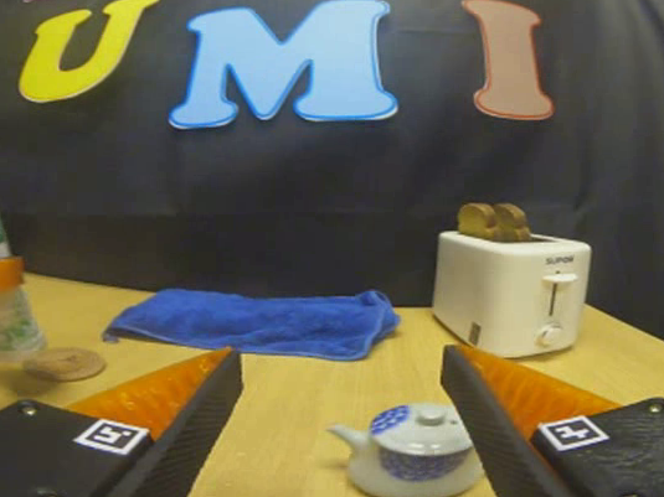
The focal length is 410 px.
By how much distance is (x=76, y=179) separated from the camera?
2.054 feet

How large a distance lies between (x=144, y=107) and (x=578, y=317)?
0.764m

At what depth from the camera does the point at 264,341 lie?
17.75 inches

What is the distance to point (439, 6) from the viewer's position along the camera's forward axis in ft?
1.859

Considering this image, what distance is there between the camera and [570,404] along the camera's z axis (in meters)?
0.096

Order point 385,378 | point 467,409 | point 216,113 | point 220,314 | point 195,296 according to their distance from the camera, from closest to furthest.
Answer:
point 467,409 < point 385,378 < point 220,314 < point 195,296 < point 216,113

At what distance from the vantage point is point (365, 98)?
583 millimetres

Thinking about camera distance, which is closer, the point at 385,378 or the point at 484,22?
the point at 385,378

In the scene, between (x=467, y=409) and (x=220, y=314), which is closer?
(x=467, y=409)

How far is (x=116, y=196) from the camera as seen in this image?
0.633 metres

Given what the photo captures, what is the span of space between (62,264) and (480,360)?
778 millimetres

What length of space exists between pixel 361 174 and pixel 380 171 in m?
0.030

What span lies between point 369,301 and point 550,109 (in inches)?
18.99

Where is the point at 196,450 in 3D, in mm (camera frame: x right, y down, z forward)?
(-39, 70, 100)

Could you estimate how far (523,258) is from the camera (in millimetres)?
367

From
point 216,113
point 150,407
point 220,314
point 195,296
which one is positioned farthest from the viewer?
point 216,113

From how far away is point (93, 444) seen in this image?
0.228 feet

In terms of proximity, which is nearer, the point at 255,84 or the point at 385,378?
the point at 385,378

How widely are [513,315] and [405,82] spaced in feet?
1.435

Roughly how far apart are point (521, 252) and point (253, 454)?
0.320 m

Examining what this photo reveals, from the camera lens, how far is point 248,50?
59.3 centimetres

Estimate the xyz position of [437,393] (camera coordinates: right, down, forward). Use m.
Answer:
(0.100, 0.157, 0.342)

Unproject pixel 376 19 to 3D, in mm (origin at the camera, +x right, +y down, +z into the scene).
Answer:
(82, -448, 575)
